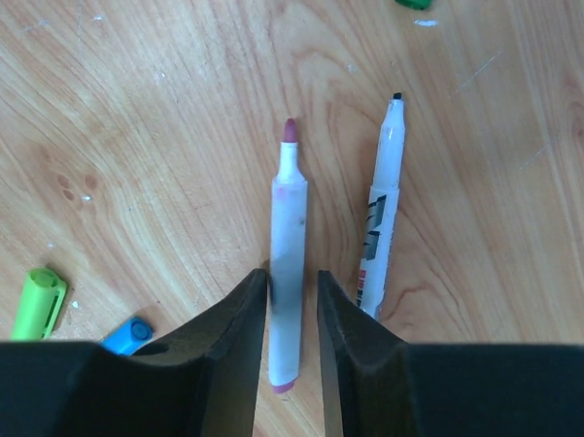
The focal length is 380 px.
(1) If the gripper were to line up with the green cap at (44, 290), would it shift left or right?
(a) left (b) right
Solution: a
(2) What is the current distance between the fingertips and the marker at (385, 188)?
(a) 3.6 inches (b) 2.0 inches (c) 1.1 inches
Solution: b
